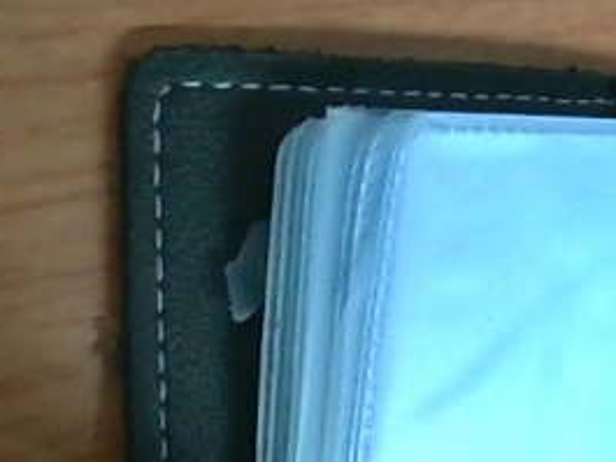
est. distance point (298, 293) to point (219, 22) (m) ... 0.027
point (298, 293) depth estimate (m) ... 0.088
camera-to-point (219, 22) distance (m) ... 0.090
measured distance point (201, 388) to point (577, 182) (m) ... 0.046
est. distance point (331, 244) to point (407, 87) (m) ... 0.022
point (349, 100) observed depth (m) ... 0.095
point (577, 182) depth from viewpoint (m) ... 0.100
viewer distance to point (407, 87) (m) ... 0.099
